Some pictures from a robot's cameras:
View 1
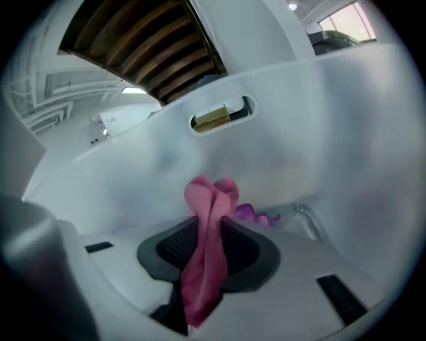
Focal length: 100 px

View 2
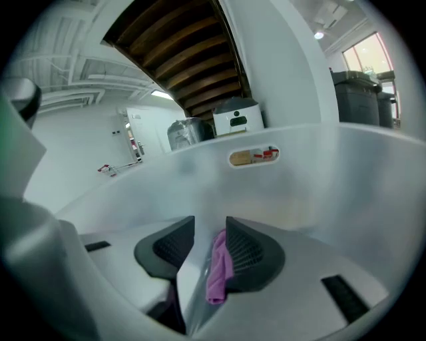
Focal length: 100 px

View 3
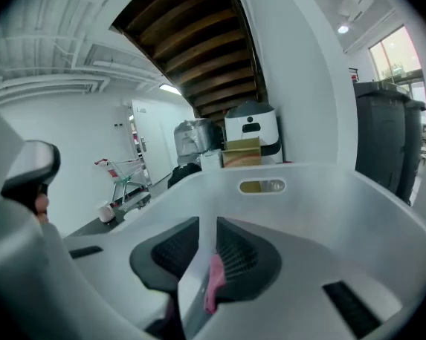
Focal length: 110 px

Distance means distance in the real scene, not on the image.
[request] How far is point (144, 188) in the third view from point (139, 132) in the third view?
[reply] 1.24 metres
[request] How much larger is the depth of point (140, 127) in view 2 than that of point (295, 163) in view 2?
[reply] 1.99 metres
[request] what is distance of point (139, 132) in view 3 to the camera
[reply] 2.08 metres
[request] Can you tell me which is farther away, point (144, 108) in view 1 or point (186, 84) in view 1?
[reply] point (144, 108) in view 1
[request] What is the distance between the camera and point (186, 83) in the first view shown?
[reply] 1.51 metres
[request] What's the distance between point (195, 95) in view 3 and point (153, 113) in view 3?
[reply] 1.42 metres
